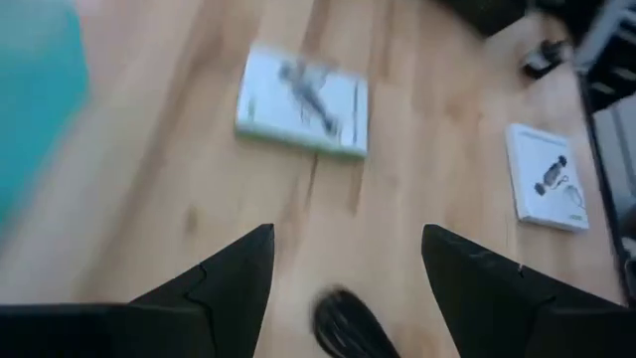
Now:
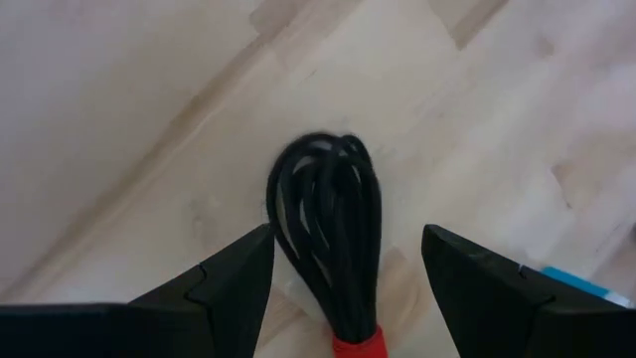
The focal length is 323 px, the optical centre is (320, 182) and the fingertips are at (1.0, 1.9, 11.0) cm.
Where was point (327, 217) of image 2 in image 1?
[349, 332]
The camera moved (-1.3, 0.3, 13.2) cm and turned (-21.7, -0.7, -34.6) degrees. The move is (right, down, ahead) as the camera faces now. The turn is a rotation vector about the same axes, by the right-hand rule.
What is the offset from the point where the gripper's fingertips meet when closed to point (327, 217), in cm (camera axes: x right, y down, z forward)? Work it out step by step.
Match in image 1: (349, 332)
Lens distortion: small, but the shift is too small to rely on once the turn is undone
Depth ~ 11.1 cm
Right of the camera = (x - centre x) * depth / focal length = (327 - 320) * 11.1 / 323 = 0.2 cm
Down from the camera = (y - centre y) * depth / focal length = (217 - 182) * 11.1 / 323 = 1.2 cm
From the fingertips = (right, down, depth) - fingertips = (0.2, 1.2, 11.1) - (1.0, 1.9, 11.0) = (-0.8, -0.7, 0.1) cm
Would the fingertips close on that exact spot? yes
